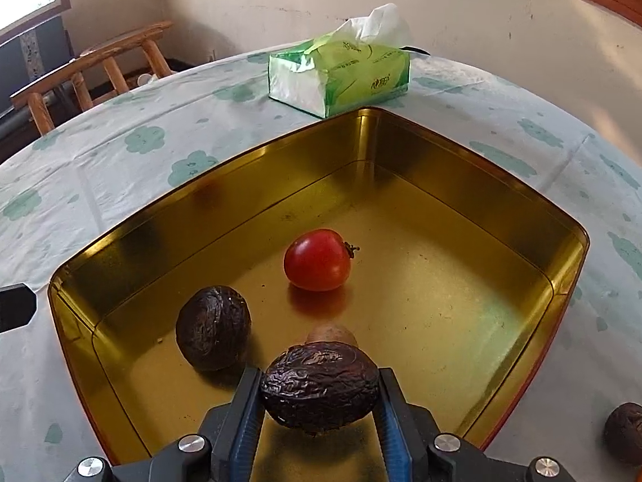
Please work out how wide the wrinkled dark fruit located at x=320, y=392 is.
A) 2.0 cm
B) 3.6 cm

B

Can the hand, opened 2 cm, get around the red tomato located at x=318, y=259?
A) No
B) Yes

A

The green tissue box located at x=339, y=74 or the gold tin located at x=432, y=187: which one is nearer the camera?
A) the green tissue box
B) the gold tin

B

